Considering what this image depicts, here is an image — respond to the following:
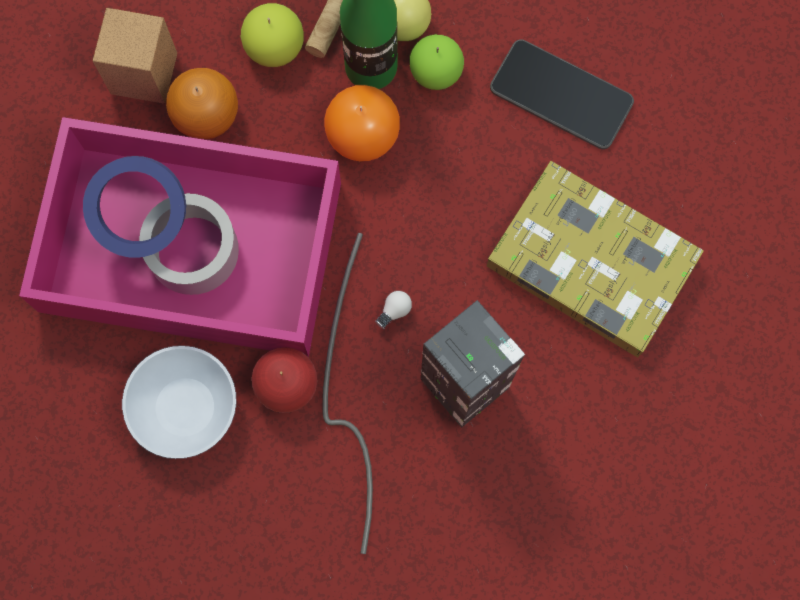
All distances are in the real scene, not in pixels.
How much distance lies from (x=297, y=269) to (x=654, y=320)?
1.280 ft

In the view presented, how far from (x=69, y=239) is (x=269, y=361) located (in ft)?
0.914

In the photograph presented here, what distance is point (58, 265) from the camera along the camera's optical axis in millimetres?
1463

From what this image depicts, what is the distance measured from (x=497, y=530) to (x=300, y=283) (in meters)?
0.341

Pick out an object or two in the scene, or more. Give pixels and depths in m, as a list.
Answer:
- bulb (394, 308): 1.428 m

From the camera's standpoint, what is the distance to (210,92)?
4.720 feet

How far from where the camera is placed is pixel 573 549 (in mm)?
1394

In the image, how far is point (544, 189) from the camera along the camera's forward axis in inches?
57.19

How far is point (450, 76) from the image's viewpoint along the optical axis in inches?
58.03

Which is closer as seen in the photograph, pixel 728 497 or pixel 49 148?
pixel 728 497

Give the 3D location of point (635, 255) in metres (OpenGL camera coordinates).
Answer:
(0.254, 0.048, -1.435)

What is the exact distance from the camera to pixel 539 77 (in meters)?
1.510

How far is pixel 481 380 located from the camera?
124.5cm

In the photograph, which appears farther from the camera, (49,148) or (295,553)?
(49,148)

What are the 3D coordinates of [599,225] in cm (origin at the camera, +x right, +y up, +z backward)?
(21.6, 8.1, -144.3)

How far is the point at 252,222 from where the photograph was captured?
1475 mm

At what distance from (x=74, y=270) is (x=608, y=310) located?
1.913 feet
